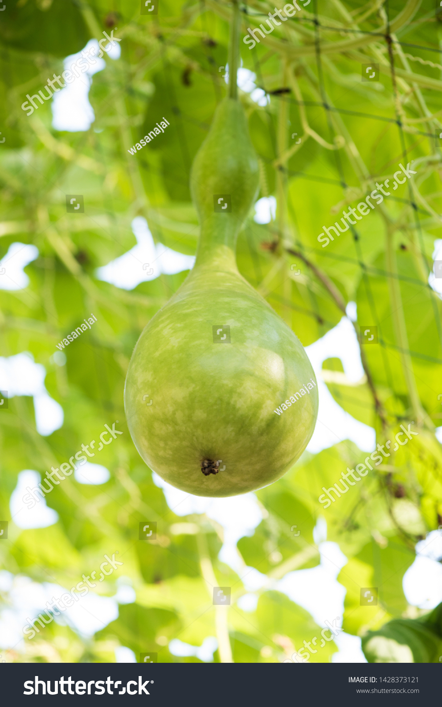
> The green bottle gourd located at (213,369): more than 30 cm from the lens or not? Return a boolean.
true
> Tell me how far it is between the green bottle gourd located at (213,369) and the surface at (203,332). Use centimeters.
2.8 cm
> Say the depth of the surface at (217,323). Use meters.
0.580 m
